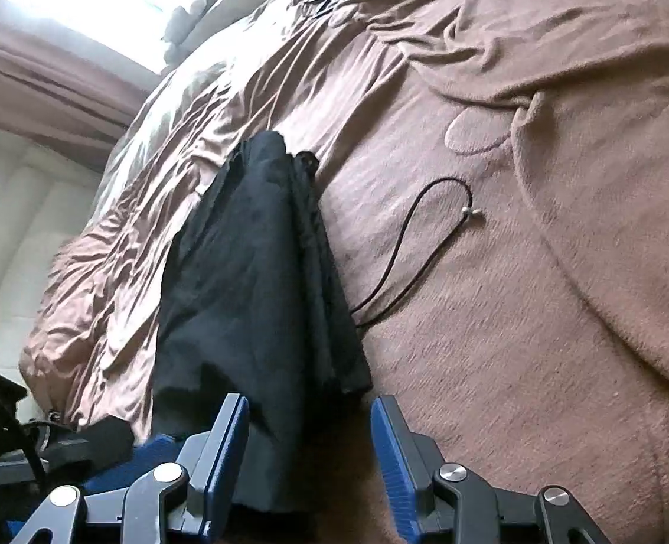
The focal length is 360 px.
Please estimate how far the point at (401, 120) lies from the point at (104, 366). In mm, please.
approx. 613 mm
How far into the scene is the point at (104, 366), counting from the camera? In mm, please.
approx. 566 mm
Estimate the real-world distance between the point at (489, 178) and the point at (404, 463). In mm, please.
approx. 177 mm
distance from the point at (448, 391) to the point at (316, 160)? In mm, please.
approx. 232 mm
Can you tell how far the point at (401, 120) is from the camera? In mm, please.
approx. 283 mm
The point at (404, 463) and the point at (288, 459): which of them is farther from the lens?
the point at (288, 459)
